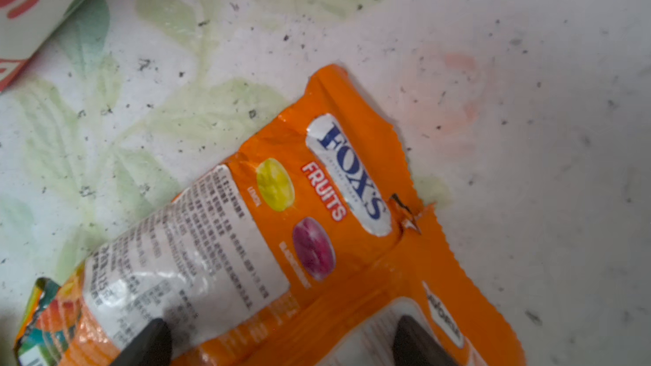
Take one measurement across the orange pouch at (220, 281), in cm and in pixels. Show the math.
Actual size ≈ 5.3 cm
Opposite edges: (164, 207), (264, 340)
Size in pixels = √((264 − 164)² + (340 − 207)²) = 166 px
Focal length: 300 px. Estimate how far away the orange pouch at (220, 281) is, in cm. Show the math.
Depth = focal length × actual size ÷ size in pixels = 300 × 5.3 ÷ 166 = 9.6 cm
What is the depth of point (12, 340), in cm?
13.0
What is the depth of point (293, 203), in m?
0.096
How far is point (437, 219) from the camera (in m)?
0.120
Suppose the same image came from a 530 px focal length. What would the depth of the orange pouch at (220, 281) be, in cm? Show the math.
Depth = focal length × actual size ÷ size in pixels = 530 × 5.3 ÷ 166 = 16.9 cm
